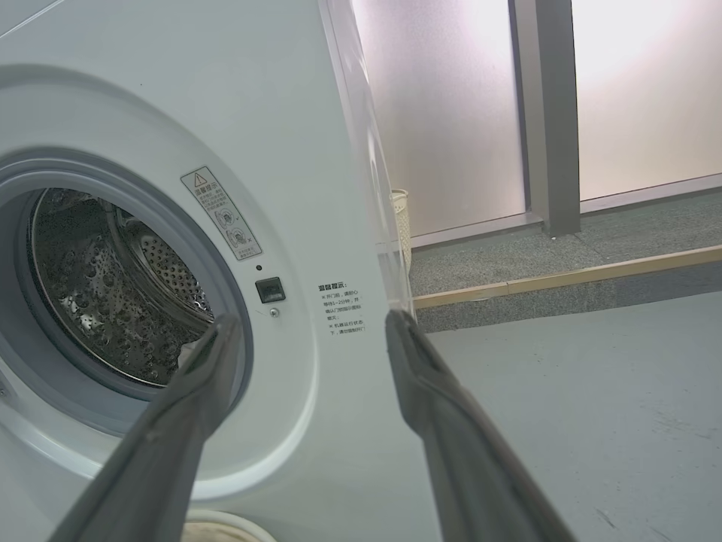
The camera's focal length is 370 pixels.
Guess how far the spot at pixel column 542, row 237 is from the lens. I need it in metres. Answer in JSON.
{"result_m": 1.160}
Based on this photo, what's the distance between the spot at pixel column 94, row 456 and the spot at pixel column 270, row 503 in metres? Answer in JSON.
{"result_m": 0.250}
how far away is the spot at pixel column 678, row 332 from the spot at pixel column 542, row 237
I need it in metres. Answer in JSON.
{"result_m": 0.404}
